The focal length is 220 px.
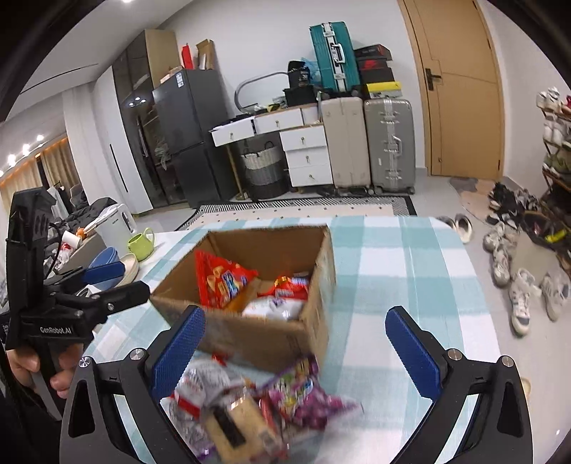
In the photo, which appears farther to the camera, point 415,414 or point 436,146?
point 436,146

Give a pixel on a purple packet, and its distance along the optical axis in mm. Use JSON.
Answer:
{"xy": [307, 396], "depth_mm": 184}

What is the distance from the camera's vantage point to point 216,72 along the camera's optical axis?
2.13 meters

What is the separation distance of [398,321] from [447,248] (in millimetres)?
415

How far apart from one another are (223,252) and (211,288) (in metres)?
0.12

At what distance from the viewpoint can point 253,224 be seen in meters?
0.73

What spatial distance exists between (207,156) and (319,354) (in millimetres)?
2734

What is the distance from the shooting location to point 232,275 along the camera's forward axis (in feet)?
1.14

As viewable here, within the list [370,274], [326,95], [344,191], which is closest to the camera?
[370,274]

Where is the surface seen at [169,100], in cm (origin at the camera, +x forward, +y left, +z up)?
(200.6, 163.7, 191.0)

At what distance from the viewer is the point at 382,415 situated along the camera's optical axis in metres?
0.19

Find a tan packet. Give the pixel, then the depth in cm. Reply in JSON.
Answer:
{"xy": [236, 421], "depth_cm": 17.8}

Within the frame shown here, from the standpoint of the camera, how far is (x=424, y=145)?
2299 mm

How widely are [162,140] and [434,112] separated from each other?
3834 millimetres

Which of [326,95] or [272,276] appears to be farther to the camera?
[326,95]

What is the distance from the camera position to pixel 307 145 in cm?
193.2

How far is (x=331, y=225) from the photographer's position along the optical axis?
57.5cm

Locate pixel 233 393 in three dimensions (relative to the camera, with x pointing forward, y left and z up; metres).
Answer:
(0.213, 0.075, -0.177)

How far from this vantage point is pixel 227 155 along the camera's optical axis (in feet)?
8.70
